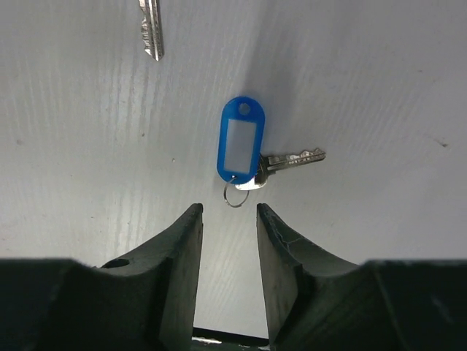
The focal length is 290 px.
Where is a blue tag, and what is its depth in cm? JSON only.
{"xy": [242, 122], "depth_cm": 14.3}
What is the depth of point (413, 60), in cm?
12.7
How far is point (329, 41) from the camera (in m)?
0.124
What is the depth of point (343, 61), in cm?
12.8
